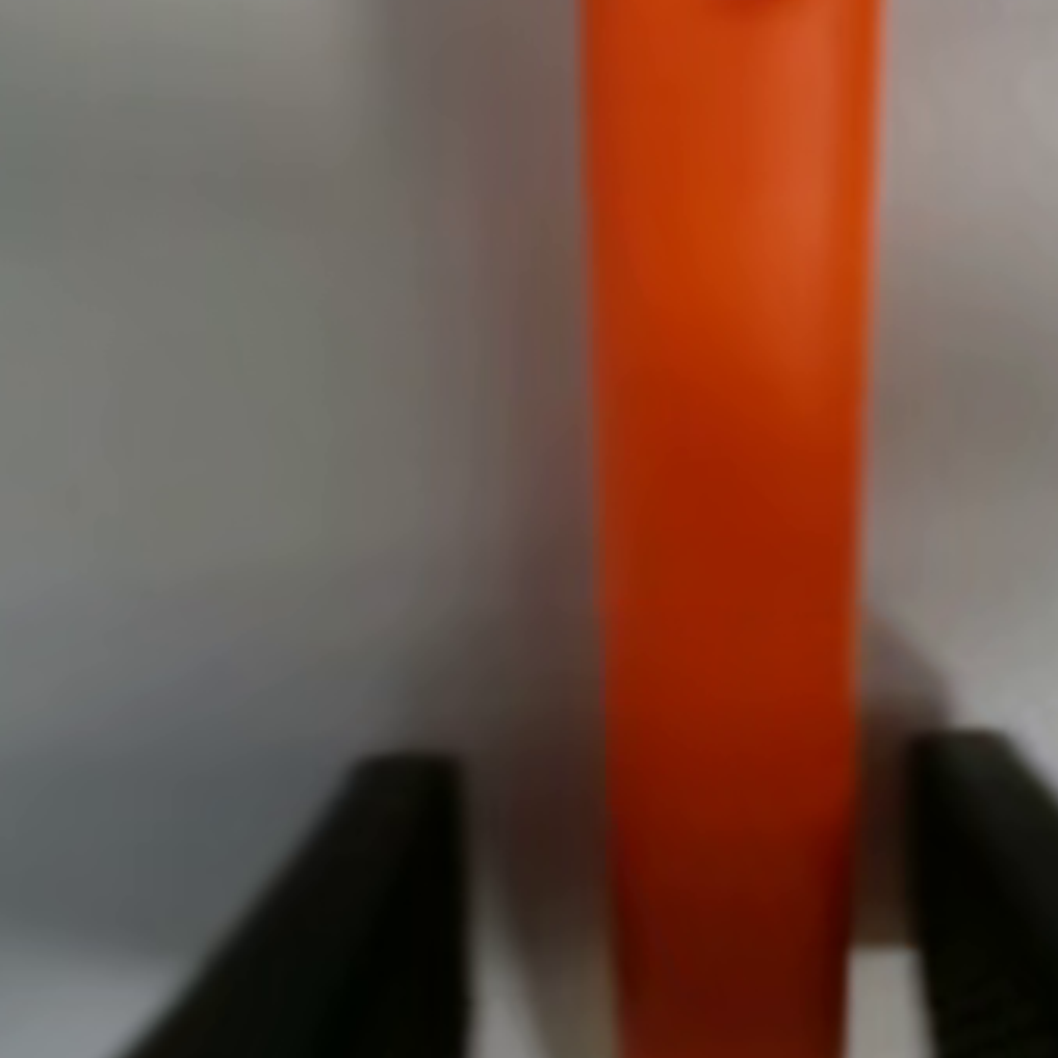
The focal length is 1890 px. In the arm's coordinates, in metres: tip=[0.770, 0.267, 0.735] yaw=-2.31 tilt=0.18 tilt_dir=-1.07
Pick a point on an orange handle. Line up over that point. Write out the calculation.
Orange handle: pixel (731, 385)
Where the gripper would land: (675, 821)
Gap right in the image ≈ 0.001 m
Gap up in the image ≈ 0.035 m
Image right, in the arm's axes = (cos(yaw), sin(yaw)) = (cos(-2.31), sin(-2.31)) = (-0.674, -0.739)
Image up, in the arm's axes = (-sin(yaw), cos(yaw)) = (0.739, -0.674)
Move = gap right × image right + gap up × image up = 0.001 × (-0.674, -0.739) + 0.035 × (0.739, -0.674) = (0.025, -0.024) m
Goal = tip + move = (0.770, 0.267) + (0.025, -0.024) = (0.795, 0.243) m
Distance to move = √(0.025² + (-0.024)²) = 0.035 m
Lined up to begin with (within 0.02 m)? 0.035 ≥ 0.02, so no
